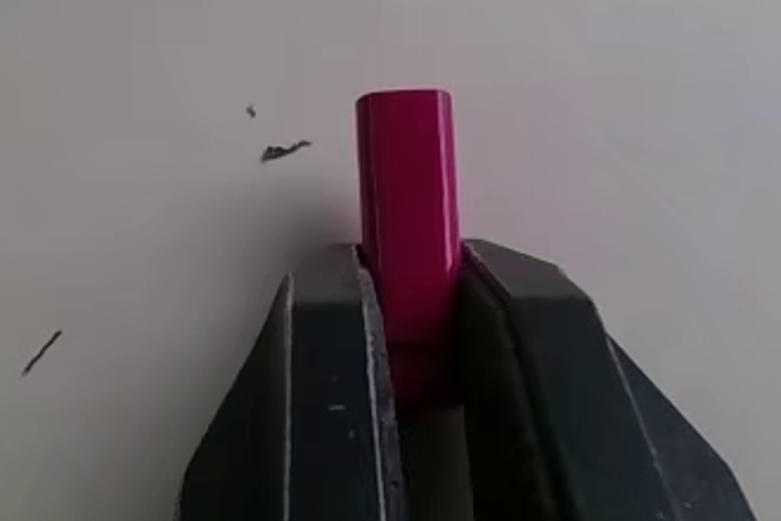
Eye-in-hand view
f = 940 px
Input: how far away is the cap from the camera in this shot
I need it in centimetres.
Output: 10
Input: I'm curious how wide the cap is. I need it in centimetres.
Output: 1
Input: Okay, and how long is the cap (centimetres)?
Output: 3
